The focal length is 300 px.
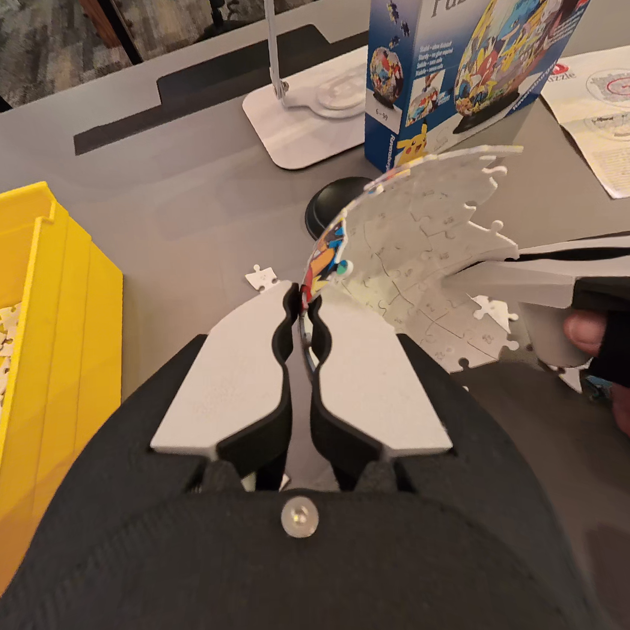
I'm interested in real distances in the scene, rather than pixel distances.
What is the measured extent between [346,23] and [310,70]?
0.129 m

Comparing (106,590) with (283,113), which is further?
(283,113)

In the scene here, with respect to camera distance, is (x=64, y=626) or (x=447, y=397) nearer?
(x=64, y=626)

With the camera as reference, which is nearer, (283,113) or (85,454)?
(85,454)

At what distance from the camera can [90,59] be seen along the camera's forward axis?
6.247 ft

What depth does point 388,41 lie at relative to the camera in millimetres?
217

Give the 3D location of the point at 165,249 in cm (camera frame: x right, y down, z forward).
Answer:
(-15.4, -6.7, 30.3)

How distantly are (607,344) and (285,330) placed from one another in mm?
145

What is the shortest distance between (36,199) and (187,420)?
250mm

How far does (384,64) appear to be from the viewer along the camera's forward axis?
231 millimetres

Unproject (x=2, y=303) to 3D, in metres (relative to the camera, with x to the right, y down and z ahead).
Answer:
(-0.306, -0.011, 0.283)

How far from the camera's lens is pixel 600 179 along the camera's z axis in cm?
28.2

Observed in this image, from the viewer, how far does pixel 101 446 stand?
0.203 feet

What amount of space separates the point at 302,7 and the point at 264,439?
2.190ft

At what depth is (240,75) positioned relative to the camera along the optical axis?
1.370ft

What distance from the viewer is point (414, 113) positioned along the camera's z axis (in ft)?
0.829

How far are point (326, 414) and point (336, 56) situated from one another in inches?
20.08

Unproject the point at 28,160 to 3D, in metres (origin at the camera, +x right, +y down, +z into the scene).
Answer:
(-0.392, -0.211, 0.391)

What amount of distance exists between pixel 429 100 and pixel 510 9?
0.074 meters

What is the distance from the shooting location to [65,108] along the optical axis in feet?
1.428

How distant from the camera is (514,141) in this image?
312mm

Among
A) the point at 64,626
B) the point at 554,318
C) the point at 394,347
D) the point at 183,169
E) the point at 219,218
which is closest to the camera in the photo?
the point at 64,626

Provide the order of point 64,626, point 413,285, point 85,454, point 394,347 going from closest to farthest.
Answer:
point 64,626 < point 85,454 < point 394,347 < point 413,285
